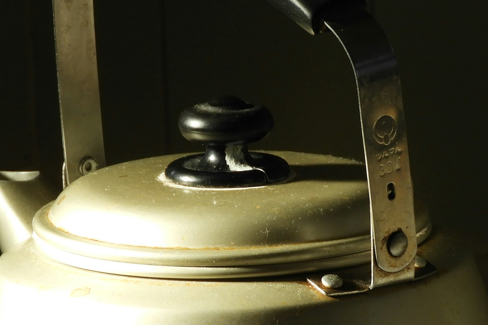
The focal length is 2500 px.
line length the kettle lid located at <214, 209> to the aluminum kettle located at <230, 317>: 5.3 cm
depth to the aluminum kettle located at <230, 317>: 95.8 cm
